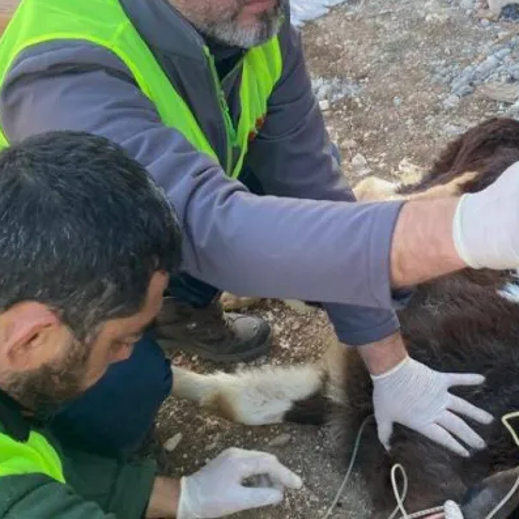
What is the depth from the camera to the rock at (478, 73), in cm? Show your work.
Opposite edges: (451, 94), (495, 55)
Physical size across the line of sight ≈ 27.4 cm
Apparent size = √((495 - 451)² + (94 - 55)²) = 59 px
Focal length ≈ 860 px
Distance = focal length · physical size / apparent size = 860 · 27.4 / 59 = 399.4 cm
